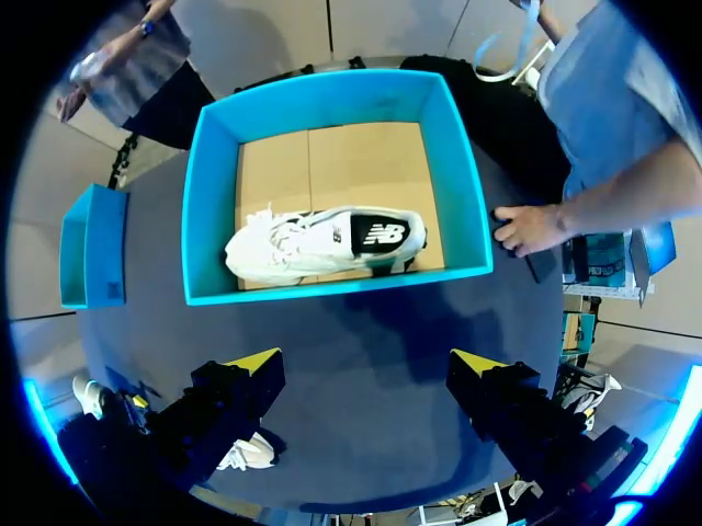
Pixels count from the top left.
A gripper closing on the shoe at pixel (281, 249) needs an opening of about 0.078 meters.
